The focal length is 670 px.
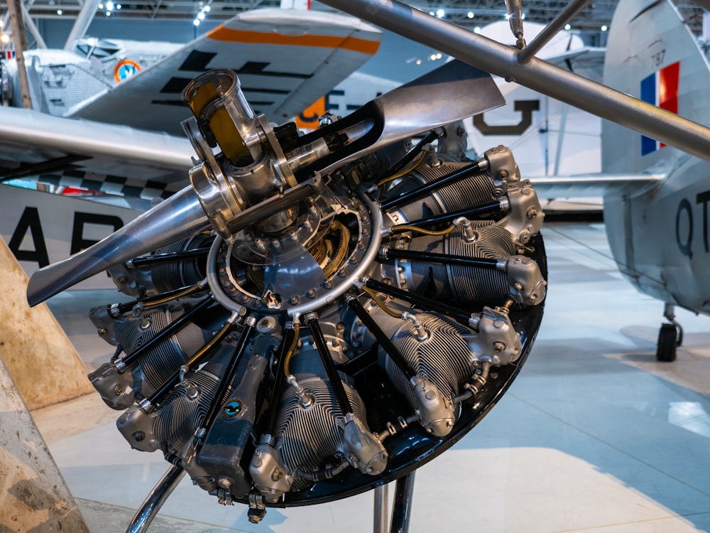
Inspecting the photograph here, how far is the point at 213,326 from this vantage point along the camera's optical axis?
2143 mm

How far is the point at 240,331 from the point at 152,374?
1.05 ft

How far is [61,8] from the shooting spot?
25.0 metres

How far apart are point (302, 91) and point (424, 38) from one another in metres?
7.91

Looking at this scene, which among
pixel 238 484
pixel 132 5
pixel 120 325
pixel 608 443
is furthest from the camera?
pixel 132 5

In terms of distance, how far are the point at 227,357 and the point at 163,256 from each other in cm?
53

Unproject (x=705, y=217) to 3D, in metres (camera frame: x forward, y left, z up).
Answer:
(4.96, -2.61, 0.36)

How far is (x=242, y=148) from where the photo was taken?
5.88ft

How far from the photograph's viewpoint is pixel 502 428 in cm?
474

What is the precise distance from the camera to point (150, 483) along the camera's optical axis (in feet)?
12.8

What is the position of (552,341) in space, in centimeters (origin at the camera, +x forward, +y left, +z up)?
(726, -215, -81)

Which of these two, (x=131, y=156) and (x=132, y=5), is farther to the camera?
(x=132, y=5)

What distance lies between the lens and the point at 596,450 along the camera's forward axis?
4.30 metres

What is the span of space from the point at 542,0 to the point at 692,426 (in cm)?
2569

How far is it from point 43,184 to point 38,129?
2.64 metres

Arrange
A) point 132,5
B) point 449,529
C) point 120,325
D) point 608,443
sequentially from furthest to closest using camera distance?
point 132,5, point 608,443, point 449,529, point 120,325

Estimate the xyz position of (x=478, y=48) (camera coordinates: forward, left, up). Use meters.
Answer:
(1.73, -0.32, 0.56)

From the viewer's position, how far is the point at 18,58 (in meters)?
6.83

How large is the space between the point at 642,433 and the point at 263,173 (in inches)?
150

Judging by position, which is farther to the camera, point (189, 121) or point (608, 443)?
point (608, 443)

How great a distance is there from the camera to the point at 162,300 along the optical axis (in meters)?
2.19

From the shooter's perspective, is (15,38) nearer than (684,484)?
No

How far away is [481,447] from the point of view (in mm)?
4398
